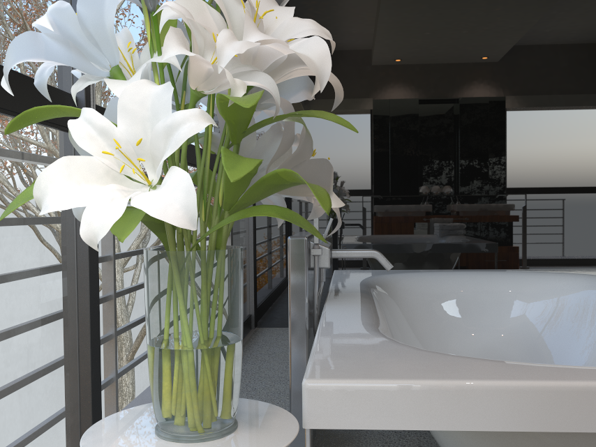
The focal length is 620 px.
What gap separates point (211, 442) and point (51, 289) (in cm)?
139

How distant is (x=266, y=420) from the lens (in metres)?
0.92

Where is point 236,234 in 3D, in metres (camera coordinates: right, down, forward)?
(-0.60, 0.11, 6.07)

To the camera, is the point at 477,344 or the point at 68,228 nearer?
the point at 477,344

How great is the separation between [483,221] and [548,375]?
313 cm

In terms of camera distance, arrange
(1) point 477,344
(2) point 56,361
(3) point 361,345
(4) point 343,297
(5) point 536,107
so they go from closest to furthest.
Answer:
(3) point 361,345, (4) point 343,297, (1) point 477,344, (2) point 56,361, (5) point 536,107

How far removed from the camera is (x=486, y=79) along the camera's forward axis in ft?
13.3

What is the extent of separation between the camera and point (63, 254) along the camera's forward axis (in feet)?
10.8

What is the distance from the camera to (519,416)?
1016 mm

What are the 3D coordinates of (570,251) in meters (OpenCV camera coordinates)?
(1.79, 0.18, 4.03)

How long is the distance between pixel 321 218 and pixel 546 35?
189 cm

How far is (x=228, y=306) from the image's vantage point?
0.85m

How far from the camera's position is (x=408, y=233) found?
13.5ft

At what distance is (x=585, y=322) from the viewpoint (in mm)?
2506

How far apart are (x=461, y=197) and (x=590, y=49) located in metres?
1.26

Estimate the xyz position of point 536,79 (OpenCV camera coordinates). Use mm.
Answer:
(1558, -944, 4025)

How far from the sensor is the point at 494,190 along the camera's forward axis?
4.06 meters

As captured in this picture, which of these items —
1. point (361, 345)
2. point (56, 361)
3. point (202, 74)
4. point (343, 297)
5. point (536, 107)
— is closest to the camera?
point (202, 74)

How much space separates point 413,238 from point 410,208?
20cm

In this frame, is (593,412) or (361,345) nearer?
(593,412)

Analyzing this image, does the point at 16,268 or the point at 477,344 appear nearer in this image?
the point at 16,268

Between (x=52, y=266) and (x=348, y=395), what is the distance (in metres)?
2.73

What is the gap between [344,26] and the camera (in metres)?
4.12
